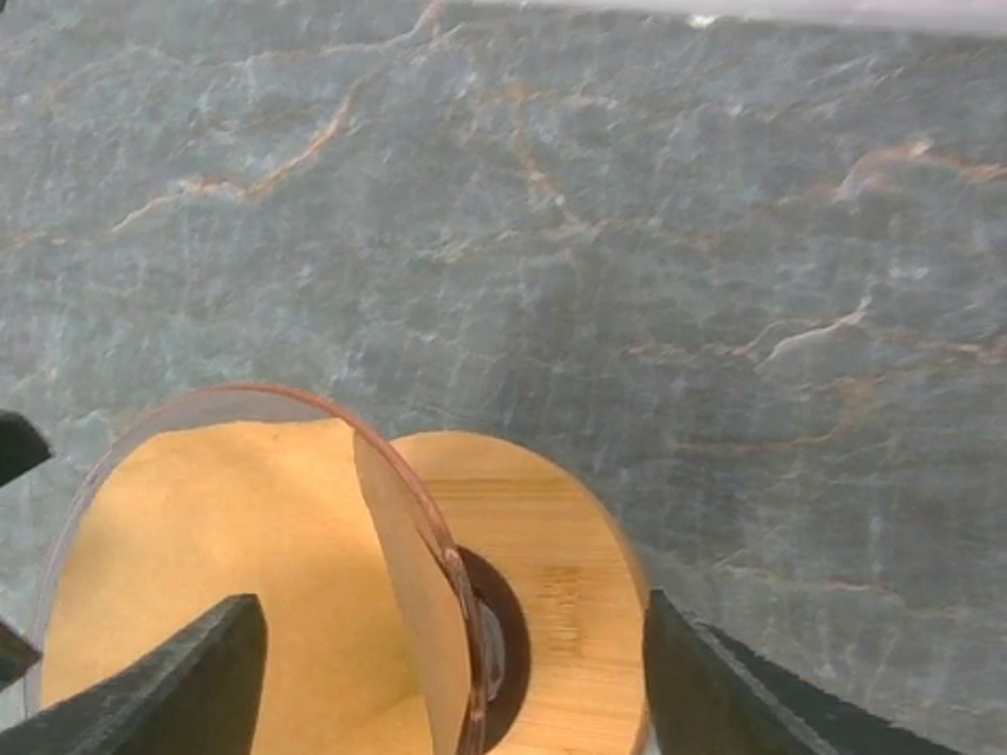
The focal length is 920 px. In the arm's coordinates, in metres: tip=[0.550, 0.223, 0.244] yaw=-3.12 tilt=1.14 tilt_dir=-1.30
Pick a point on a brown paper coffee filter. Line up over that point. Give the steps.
Brown paper coffee filter: pixel (272, 507)
Spot straight below the gripper: (475, 619)
Error right in the image ~ -0.040 m
Error up in the image ~ 0.023 m
Image right, in the arm's axes = (cos(yaw), sin(yaw)) = (cos(-3.12), sin(-3.12)) = (-1.000, -0.022)
Image up, in the arm's axes = (-sin(yaw), cos(yaw)) = (0.022, -1.000)
Move = error right * image right + error up * image up = -0.040 * (-1.000, -0.022) + 0.023 * (0.022, -1.000) = (0.041, -0.022) m
Goal = tip + move = (0.550, 0.223) + (0.041, -0.022) = (0.591, 0.201) m
Length of the move = sqrt(0.041**2 + (-0.022)**2) = 0.047 m
Already lined up (within 0.02 m)? 0.047 >= 0.02, so no
